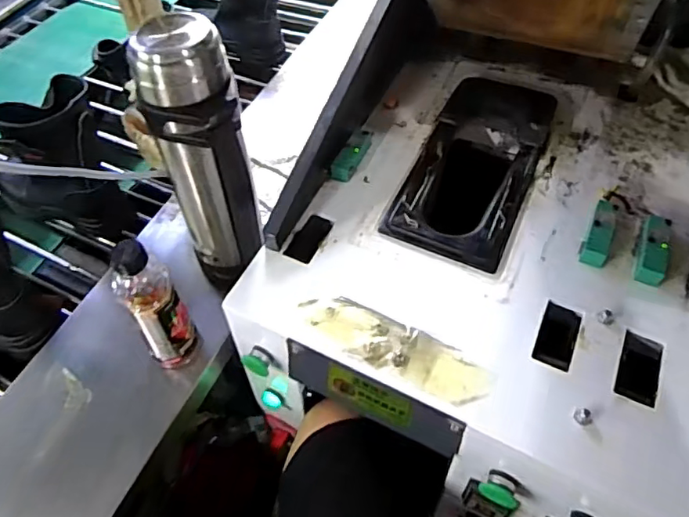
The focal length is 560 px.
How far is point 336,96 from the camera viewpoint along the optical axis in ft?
2.35

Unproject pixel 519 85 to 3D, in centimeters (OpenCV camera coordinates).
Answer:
(26.6, -26.7, 85.8)

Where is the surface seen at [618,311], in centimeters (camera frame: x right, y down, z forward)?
(29.6, 5.4, 64.6)

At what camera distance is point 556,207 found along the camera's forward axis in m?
0.73

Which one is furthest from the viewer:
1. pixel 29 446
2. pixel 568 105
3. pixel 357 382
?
pixel 568 105

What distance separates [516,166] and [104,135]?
1.976 ft

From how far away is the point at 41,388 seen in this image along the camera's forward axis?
75.4cm

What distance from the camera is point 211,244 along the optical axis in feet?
2.55

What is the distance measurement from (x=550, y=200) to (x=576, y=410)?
27.2cm

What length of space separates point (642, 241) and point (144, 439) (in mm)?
646

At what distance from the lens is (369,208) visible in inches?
28.89

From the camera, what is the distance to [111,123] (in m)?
0.81

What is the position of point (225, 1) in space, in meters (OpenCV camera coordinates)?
(-0.246, -0.532, 1.091)

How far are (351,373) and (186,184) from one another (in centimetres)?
31.2

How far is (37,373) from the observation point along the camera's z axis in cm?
76.1

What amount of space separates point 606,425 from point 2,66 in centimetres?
138.6

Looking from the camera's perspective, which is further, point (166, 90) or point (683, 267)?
point (683, 267)

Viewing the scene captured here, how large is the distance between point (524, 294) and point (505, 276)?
30mm

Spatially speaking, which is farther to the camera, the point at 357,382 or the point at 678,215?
the point at 678,215

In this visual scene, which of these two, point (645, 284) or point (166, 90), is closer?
point (166, 90)

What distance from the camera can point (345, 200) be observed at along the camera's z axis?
2.448 feet

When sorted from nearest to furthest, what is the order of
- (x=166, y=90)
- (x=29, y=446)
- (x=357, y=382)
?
(x=166, y=90), (x=357, y=382), (x=29, y=446)

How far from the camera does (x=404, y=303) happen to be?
25.84 inches
